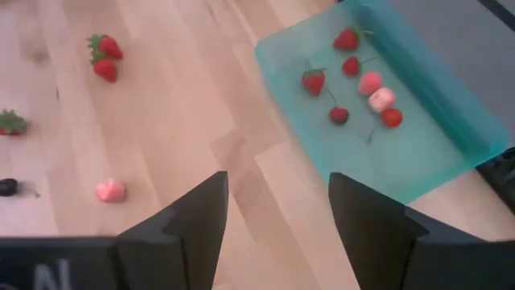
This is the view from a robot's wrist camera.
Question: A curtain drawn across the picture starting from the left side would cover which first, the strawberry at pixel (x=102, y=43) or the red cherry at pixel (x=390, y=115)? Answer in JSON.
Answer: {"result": "the strawberry"}

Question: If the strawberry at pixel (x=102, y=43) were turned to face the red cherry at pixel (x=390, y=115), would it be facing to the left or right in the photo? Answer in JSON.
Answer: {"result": "right"}

